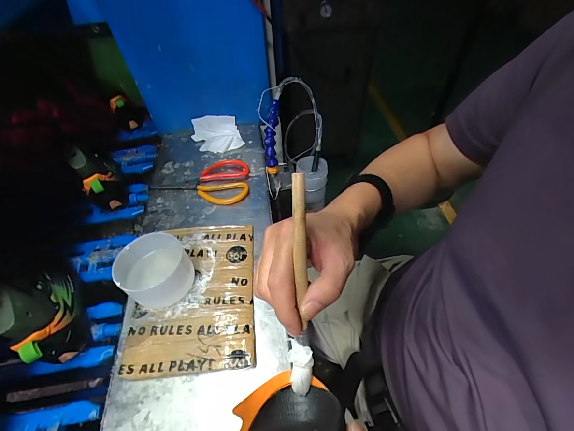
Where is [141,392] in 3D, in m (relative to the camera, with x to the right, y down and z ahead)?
(-0.185, 0.225, 0.378)

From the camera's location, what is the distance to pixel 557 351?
186 mm

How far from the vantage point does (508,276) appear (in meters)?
0.214

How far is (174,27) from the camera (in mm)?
538

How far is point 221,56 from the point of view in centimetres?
62.8

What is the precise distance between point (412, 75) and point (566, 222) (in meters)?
1.543

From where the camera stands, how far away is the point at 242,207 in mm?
573

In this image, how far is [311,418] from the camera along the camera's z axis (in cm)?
23.7

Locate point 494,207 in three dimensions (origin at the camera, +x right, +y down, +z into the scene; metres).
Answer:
(0.165, -0.006, 0.237)

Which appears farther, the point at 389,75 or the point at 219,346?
the point at 389,75

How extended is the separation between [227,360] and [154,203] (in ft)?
1.160

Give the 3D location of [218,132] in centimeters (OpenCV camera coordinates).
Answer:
(-16.8, -20.3, 72.3)

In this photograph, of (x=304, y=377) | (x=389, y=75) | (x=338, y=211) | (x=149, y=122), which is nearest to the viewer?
(x=304, y=377)

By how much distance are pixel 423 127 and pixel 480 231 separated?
1745mm

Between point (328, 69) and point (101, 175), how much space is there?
0.894m

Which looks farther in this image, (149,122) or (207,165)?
(149,122)

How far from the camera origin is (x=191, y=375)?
385 mm

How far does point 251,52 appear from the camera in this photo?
25.86 inches

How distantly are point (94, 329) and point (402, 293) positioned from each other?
458mm

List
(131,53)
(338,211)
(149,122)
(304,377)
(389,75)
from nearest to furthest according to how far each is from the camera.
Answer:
(304,377) → (338,211) → (131,53) → (149,122) → (389,75)

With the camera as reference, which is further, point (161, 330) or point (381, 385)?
point (161, 330)

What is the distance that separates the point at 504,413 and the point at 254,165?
54.6cm

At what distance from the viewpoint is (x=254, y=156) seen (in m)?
0.665
